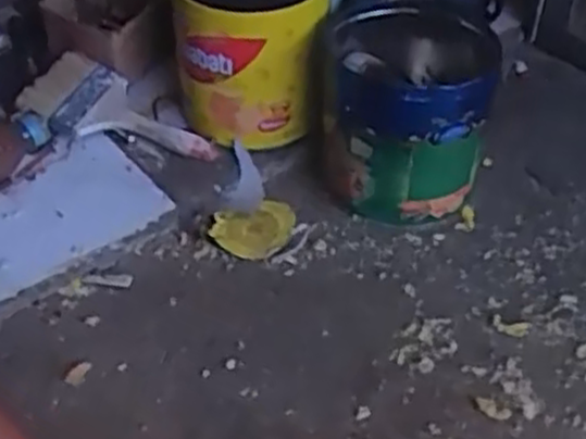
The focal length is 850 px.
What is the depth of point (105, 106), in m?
0.83
